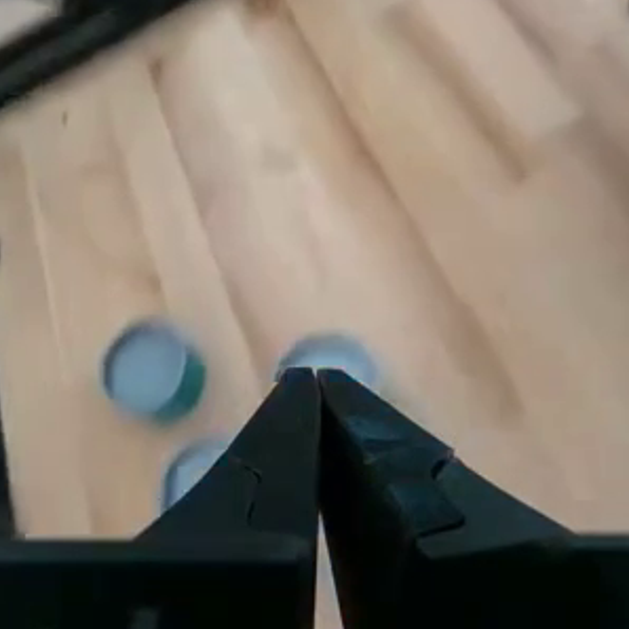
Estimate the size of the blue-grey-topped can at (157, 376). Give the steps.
True size ≈ 7.2 cm
Edge pixels: (118, 337), (191, 410)
Apparent size = √((191 - 118)² + (410 - 337)²) = 103 px
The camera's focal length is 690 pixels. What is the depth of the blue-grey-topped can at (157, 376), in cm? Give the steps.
Depth = focal length · true size / apparent size = 690 · 7.2 / 103 = 48.2 cm
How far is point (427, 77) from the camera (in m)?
0.518
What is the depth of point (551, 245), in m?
0.427
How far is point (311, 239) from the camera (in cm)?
48.9
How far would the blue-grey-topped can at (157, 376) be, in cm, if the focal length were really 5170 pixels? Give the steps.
Depth = focal length · true size / apparent size = 5170 · 7.2 / 103 = 361.4 cm
